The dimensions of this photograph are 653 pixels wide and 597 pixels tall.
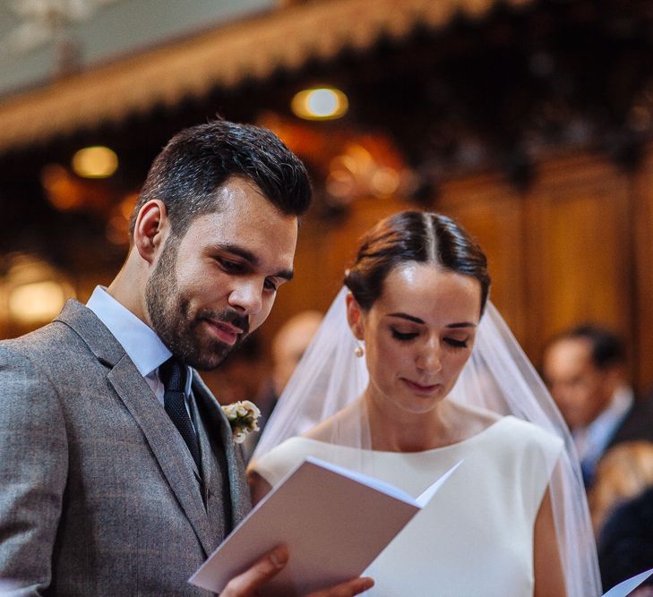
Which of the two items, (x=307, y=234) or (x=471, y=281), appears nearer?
(x=471, y=281)

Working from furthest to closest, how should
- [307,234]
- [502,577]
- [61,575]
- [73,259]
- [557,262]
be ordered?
1. [73,259]
2. [307,234]
3. [557,262]
4. [502,577]
5. [61,575]

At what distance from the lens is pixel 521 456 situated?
2547 millimetres

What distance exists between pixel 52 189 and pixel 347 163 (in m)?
2.67

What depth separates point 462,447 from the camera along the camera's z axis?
2.55 m

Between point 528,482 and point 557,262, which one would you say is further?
point 557,262

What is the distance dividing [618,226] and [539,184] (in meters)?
0.58

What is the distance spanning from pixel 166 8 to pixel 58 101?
3.65ft

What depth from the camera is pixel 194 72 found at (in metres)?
6.04

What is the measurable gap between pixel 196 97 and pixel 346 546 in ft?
15.7

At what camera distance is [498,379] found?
2758 mm

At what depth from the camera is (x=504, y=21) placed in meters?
5.02

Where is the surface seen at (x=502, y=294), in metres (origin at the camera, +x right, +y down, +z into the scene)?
(1.07, -0.03, 5.82)

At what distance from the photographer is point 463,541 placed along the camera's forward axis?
2.47 meters

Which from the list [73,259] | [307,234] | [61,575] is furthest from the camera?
[73,259]

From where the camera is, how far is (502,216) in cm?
592

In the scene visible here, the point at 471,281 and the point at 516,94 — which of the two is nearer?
the point at 471,281

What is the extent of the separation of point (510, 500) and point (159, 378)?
108 cm

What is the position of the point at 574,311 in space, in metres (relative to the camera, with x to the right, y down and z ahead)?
(1.44, 0.08, 5.57)

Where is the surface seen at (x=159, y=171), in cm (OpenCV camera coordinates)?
(-33, -25, 191)

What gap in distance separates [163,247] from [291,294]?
17.0 feet

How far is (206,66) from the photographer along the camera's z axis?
6.01 meters

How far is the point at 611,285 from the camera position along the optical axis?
17.8ft
